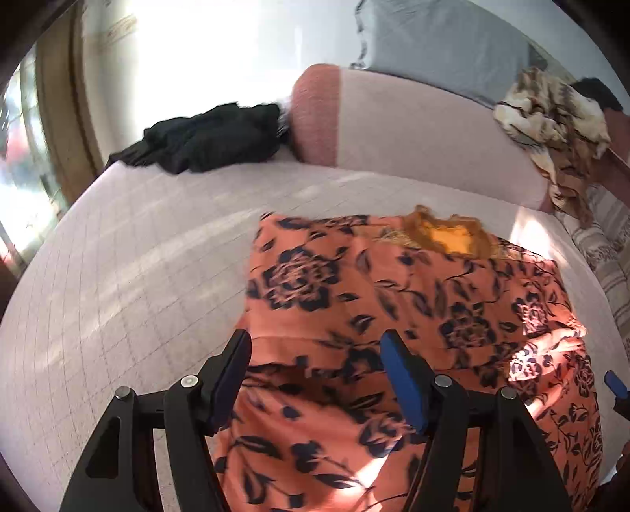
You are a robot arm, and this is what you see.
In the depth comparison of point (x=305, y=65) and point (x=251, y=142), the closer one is point (x=251, y=142).
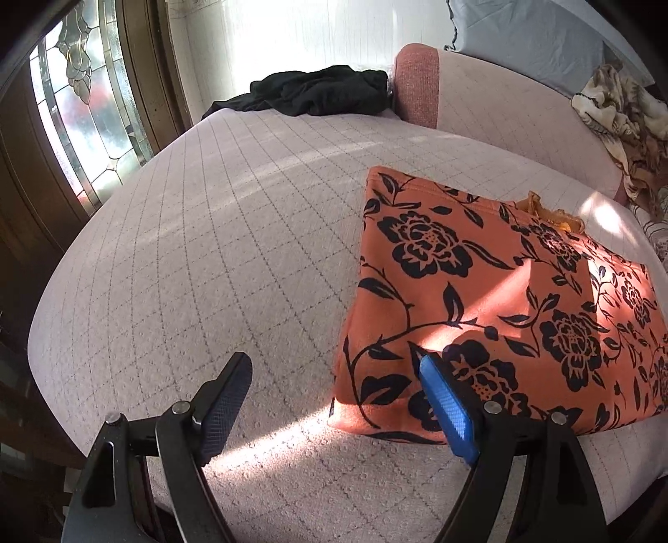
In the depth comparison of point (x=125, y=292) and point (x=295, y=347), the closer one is point (x=295, y=347).
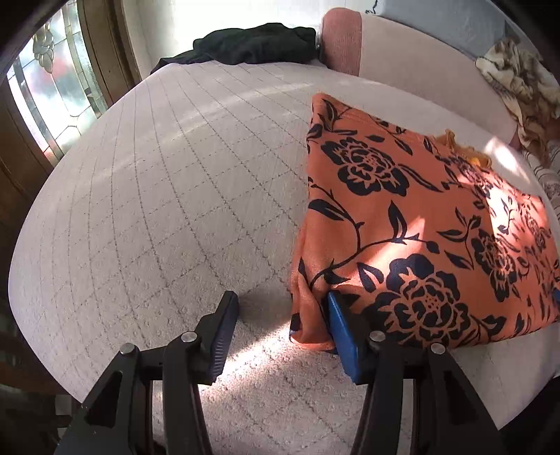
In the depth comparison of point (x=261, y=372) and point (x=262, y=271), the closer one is point (x=261, y=372).
